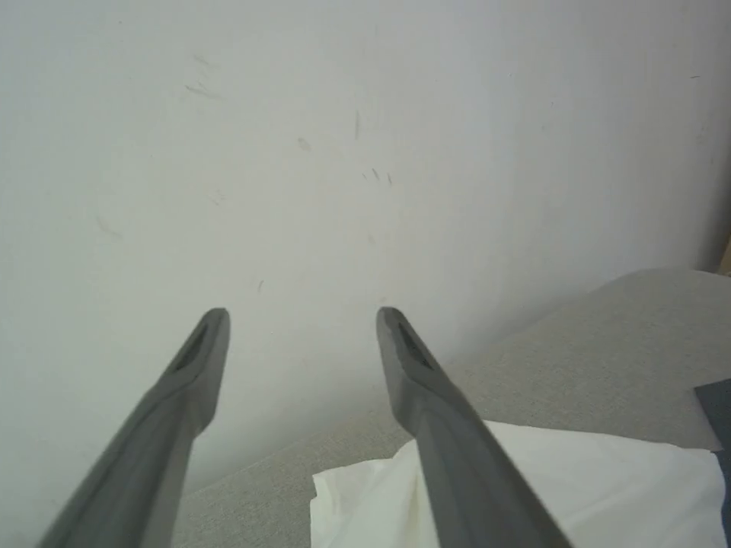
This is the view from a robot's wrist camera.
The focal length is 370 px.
In camera coordinates, the wall located at (135, 153) has a depth of 11.8 inches.
Point (28, 342) is at a depth of 12.2 inches.
Between point (575, 127) and point (350, 193), the greater distance from the camera belongs to point (575, 127).
The range from the camera to point (306, 141) is 14.4 inches.
Along the camera's viewing axis, point (339, 453) is 13.9 inches out.
In this photo, of point (78, 76) and point (461, 136), the one closer to the camera is point (78, 76).
